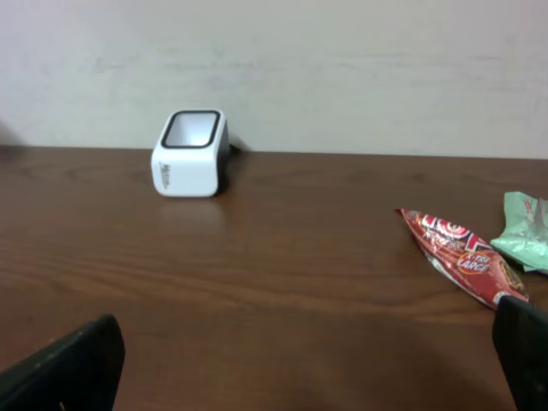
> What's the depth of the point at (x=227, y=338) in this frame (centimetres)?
About 30.3 cm.
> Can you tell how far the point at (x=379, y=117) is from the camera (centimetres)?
About 56.2 cm.
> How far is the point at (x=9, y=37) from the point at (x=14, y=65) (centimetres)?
About 4.6 cm.
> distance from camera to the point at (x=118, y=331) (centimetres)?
About 9.4 cm.
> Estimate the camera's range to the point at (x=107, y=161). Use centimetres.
About 63.8 cm.
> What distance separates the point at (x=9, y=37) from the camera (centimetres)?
About 62.0 cm.
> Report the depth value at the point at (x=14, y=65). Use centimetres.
About 64.5 cm.
